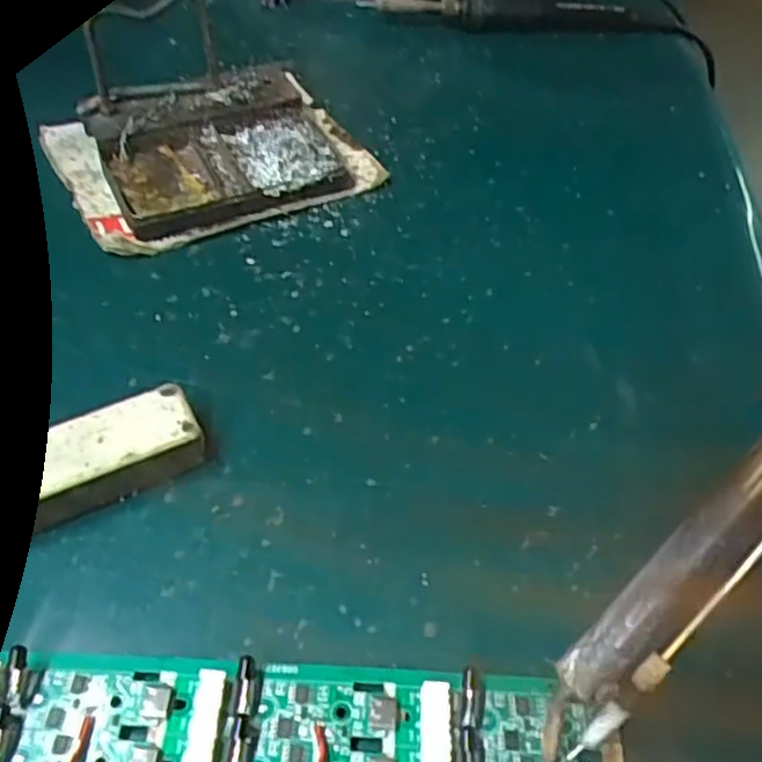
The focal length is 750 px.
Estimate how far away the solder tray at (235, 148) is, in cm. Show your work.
Endpoints: (38, 132), (387, 179)
Real size ≈ 18.1 cm
Size in the image = √((387 - 38)² + (179 - 132)²) = 352 px
Depth = focal length · real size / size in the image = 750 · 18.1 / 352 = 38.6 cm
